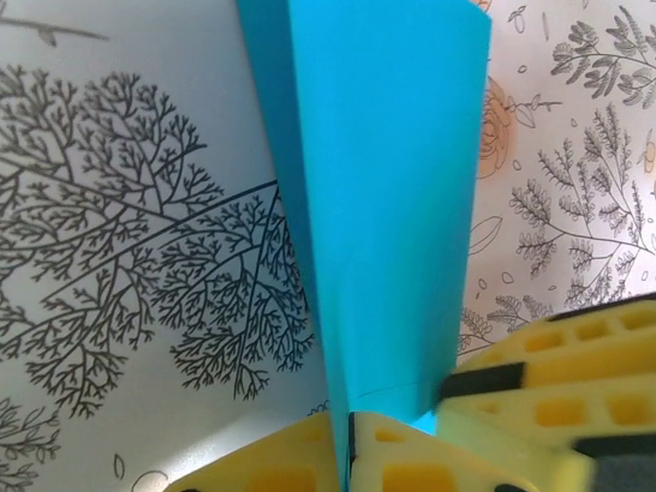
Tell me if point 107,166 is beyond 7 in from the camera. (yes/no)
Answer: no
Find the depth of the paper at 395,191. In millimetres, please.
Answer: 111 mm
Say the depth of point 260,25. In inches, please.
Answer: 3.7 in
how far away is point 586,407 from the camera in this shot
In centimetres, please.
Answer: 8.9 cm
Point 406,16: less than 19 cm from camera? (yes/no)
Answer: yes
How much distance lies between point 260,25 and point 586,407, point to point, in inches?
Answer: 3.9 in
